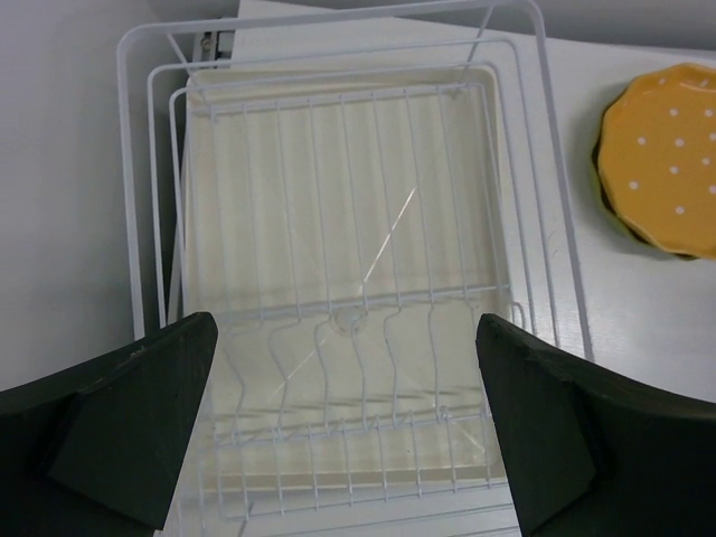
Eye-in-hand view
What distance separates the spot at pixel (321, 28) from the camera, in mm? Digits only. 457
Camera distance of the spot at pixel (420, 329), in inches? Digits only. 16.3
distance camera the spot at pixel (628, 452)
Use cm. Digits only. 6.5
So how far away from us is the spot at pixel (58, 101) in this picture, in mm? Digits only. 358
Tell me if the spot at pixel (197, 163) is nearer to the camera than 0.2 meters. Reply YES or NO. NO
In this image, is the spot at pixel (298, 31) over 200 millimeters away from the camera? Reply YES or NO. YES
